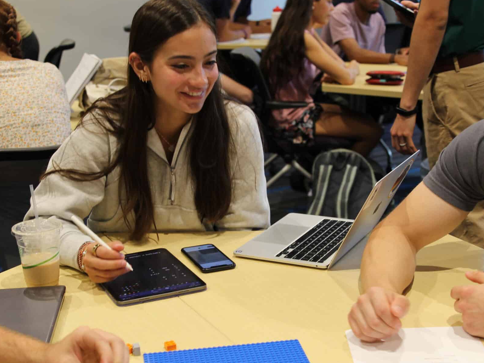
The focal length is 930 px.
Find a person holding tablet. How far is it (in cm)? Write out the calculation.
Pixel: (157, 147)
Endpoints: (92, 278), (213, 21)
Apparent span = sqrt((213 - 92)**2 + (278 - 21)**2) = 284 px
Real span ~ 56.7 cm
Depth = focal length * real span / apparent span = 930 * 56.7 / 284 = 185.7 cm
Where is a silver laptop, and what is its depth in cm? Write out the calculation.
Pixel: (325, 229)
Endpoints: (239, 256), (418, 155)
Apparent span = sqrt((418 - 239)**2 + (256 - 155)**2) = 206 px
Real span ~ 38.7 cm
Depth = focal length * real span / apparent span = 930 * 38.7 / 206 = 174.7 cm
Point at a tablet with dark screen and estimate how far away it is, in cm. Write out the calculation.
Pixel: (152, 278)
Endpoints: (102, 285), (193, 272)
Apparent span = sqrt((193 - 102)**2 + (285 - 272)**2) = 92 px
Real span ~ 15.8 cm
Depth = focal length * real span / apparent span = 930 * 15.8 / 92 = 159.7 cm
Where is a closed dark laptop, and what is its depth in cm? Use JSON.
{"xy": [0, 312], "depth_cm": 148.5}
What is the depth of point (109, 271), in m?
1.566
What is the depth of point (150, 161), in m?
1.890
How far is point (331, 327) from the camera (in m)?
1.461
